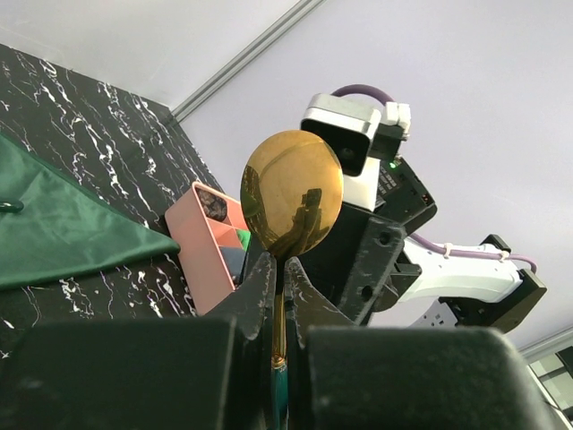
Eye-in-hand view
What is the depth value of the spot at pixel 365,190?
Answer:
222mm
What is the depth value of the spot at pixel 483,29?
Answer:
774mm
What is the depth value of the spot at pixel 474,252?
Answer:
425mm
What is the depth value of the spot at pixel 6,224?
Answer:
362mm
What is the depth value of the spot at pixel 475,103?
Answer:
784mm
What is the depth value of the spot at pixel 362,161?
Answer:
211mm
